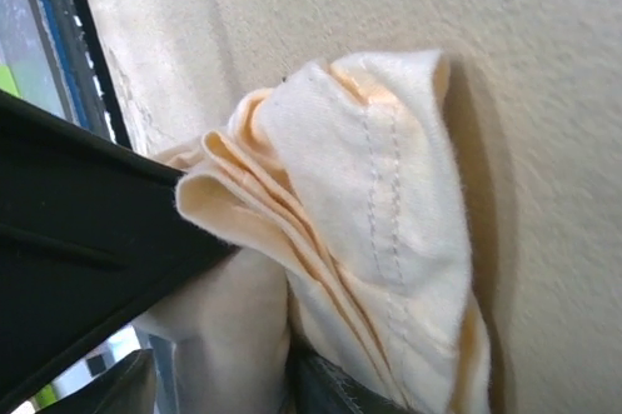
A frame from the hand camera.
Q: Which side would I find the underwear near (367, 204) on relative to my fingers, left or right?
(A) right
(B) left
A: (A) right
